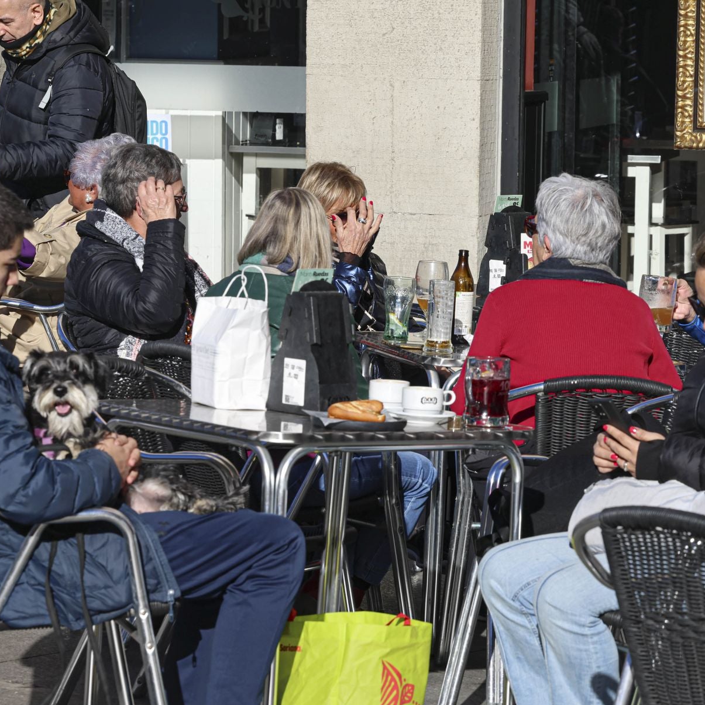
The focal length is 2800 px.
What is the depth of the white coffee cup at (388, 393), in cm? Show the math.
Opposite edges: (368, 384), (409, 384)
Real size: about 11.6 cm
Apparent size = 409 - 368 = 41 px
Distance from the camera = focal length * real size / apparent size = 2800 * 11.6 / 41 = 792.2 cm
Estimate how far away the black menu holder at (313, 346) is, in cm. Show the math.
Opposite edges: (312, 281), (312, 410)
Real size: about 35.7 cm
Apparent size = 410 - 281 = 129 px
Distance from the camera = focal length * real size / apparent size = 2800 * 35.7 / 129 = 774.9 cm
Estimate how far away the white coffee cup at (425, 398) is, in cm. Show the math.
Opposite edges: (402, 397), (454, 401)
Real size: about 14.7 cm
Apparent size = sqrt((454 - 402)^2 + (401 - 397)^2) = 52 px
Distance from the camera = focal length * real size / apparent size = 2800 * 14.7 / 52 = 791.5 cm
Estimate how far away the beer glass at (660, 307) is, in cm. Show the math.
Opposite edges: (666, 277), (660, 332)
Real size: about 24.3 cm
Apparent size = sqrt((666 - 660)^2 + (332 - 277)^2) = 55 px
Distance from the camera = focal length * real size / apparent size = 2800 * 24.3 / 55 = 1237.1 cm
